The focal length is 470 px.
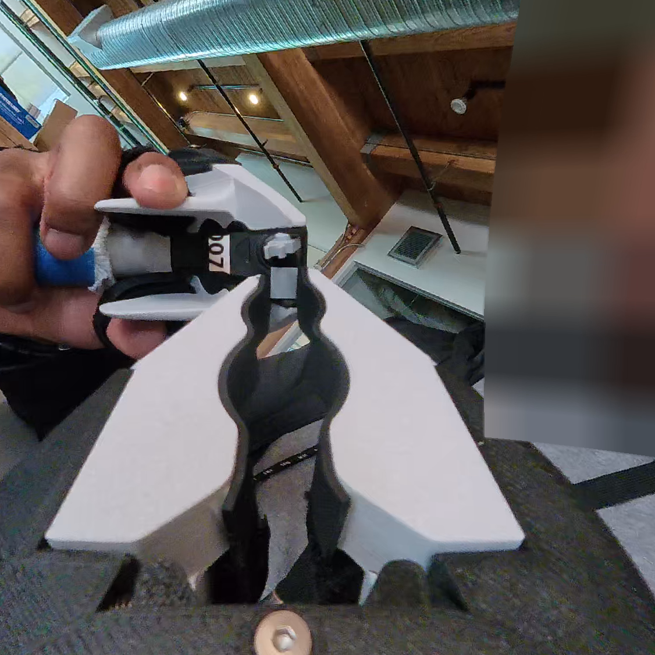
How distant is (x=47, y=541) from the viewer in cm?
6.1

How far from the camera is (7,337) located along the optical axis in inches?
9.57

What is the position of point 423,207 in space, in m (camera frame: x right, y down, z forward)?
(0.955, -1.227, 4.948)

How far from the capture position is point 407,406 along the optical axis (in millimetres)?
87

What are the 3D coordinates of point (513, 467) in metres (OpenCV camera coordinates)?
(0.029, 0.022, 0.077)

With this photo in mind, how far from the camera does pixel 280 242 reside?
138 millimetres

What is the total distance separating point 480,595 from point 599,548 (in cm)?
1.9

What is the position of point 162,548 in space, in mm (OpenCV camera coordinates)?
(-23, 31, 63)

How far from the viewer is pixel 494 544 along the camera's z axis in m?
0.066

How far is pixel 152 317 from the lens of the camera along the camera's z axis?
0.161 metres

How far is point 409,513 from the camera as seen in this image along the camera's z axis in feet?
0.226

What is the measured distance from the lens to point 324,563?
0.240 m

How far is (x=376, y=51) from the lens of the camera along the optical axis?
326.2cm

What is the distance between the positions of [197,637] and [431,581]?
0.031 m
